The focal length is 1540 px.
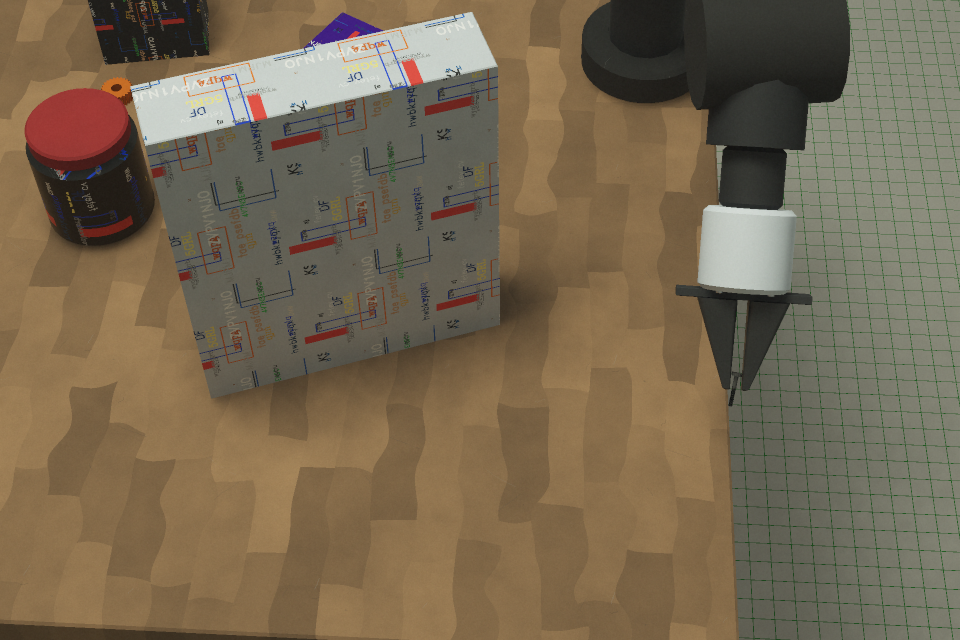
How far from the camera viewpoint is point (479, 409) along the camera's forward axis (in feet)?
3.782

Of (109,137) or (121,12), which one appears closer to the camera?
(109,137)

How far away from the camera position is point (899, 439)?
213.8 cm

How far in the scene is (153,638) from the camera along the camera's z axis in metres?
1.054

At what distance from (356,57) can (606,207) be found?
0.344 meters

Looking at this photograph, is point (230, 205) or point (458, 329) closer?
point (230, 205)

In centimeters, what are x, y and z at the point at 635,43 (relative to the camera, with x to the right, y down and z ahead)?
(13.4, -23.8, 132.7)

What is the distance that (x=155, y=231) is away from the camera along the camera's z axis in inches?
49.95

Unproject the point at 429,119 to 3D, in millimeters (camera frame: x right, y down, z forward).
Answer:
(-33, -131, 1009)

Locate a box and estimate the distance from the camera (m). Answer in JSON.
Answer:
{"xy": [331, 199], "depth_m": 1.038}

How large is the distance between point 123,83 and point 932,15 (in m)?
1.751

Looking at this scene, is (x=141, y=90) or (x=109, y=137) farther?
(x=109, y=137)

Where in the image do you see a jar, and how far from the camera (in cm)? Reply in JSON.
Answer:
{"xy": [89, 166], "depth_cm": 118.9}

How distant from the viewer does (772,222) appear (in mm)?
1008

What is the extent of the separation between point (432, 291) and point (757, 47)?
1.008 ft

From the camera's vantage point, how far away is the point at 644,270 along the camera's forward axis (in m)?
1.235

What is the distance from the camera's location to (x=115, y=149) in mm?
1195

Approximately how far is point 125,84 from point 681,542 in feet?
2.123

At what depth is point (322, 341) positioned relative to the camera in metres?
1.150
